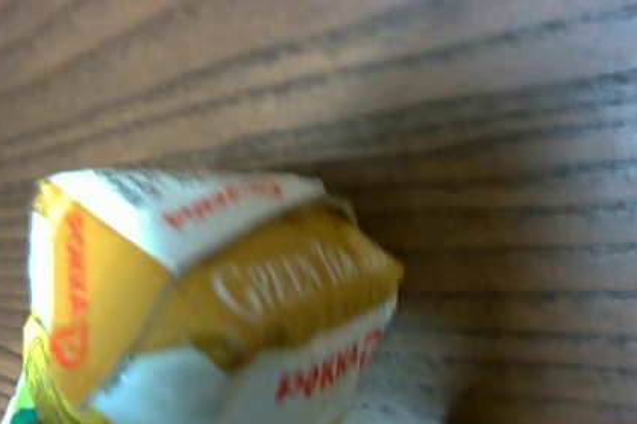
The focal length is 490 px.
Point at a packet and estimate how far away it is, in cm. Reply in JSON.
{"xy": [214, 285], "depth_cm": 6.0}
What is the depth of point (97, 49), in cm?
11.7
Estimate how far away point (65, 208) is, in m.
0.065
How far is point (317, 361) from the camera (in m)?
0.067
